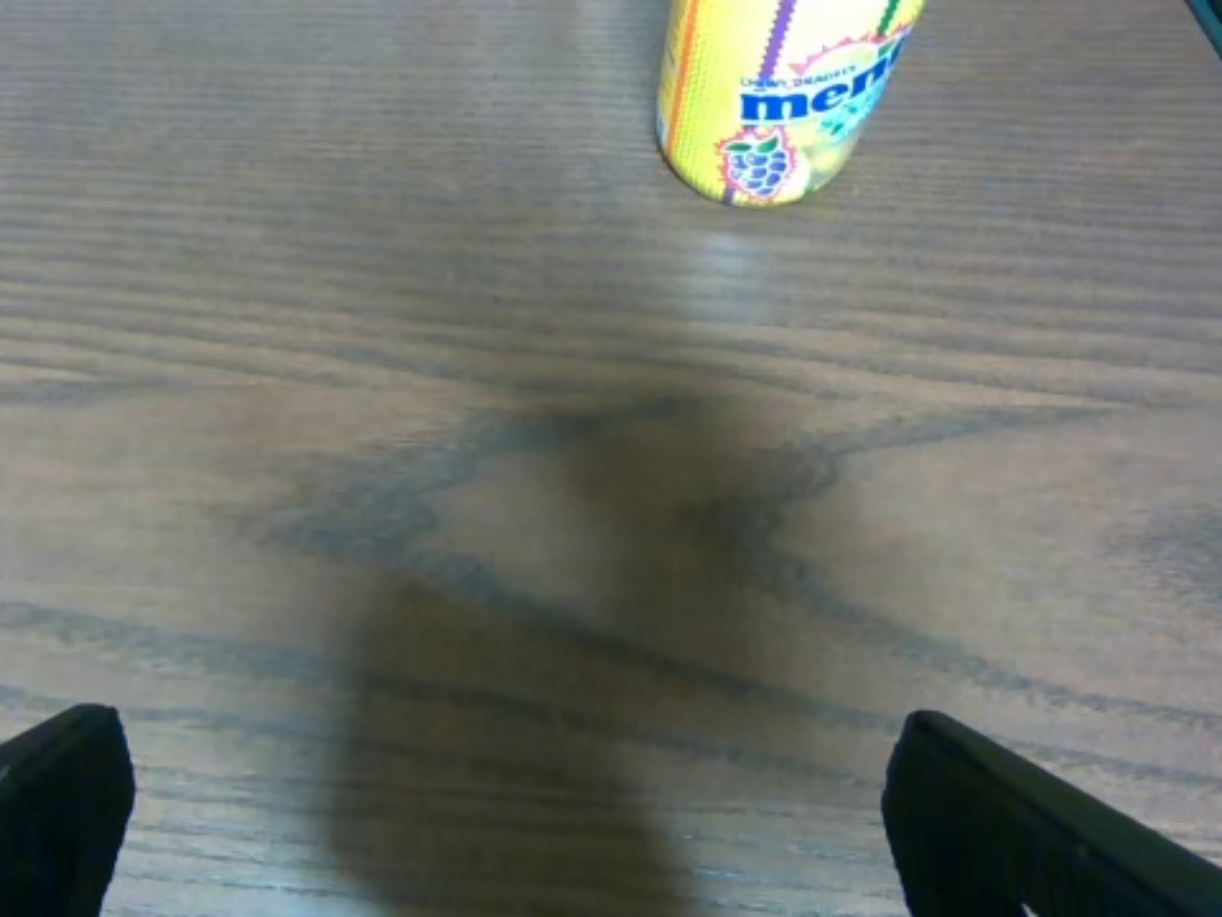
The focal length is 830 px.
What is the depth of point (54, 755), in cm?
8.3
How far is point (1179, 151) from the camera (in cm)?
23.2
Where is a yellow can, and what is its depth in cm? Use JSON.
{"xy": [780, 64], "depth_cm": 18.6}
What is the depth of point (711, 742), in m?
0.185
